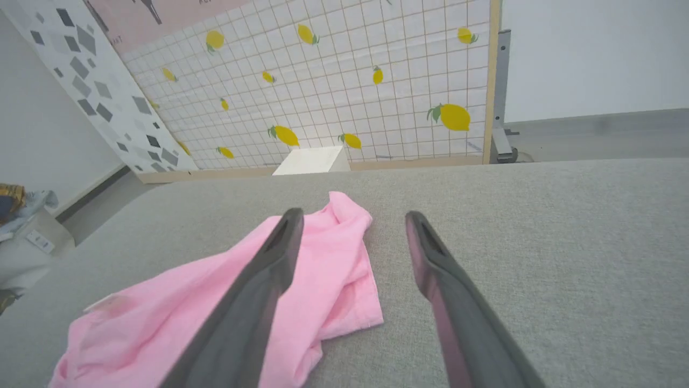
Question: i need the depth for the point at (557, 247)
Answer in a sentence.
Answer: Looking through the camera, the point at (557, 247) is about 222 millimeters away.

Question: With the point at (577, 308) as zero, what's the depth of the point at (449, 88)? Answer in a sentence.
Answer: From the camera, the point at (449, 88) is more distant than the point at (577, 308) by 553 millimeters.

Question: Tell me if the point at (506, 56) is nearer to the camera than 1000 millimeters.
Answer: Yes

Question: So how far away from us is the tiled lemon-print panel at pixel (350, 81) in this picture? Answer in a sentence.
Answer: The range from the camera to the tiled lemon-print panel at pixel (350, 81) is 807 millimeters.

